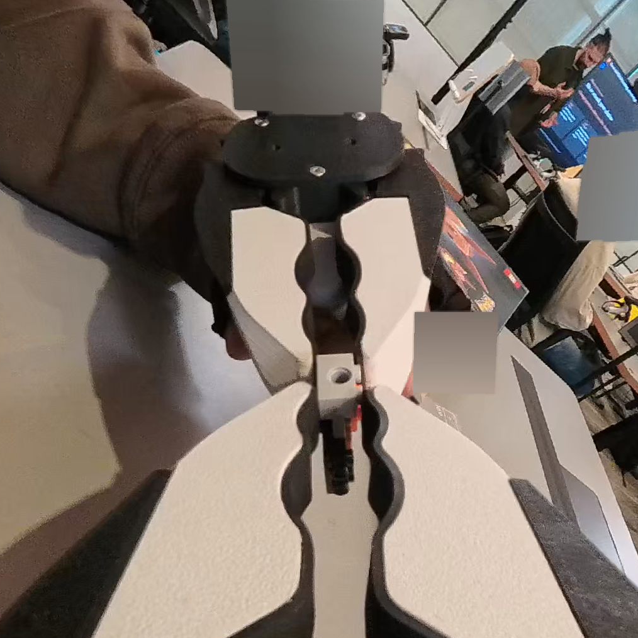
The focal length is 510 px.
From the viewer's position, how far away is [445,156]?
208.6 cm

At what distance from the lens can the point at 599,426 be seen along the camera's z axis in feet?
13.520

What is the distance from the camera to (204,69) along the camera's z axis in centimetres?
62.9

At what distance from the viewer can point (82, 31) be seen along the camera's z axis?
31.1 centimetres

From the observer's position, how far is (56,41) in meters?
0.304

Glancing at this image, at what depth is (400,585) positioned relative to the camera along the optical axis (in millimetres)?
67

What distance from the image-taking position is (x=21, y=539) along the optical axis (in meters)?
0.182

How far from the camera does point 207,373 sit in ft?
1.012

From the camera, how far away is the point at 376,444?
100 millimetres
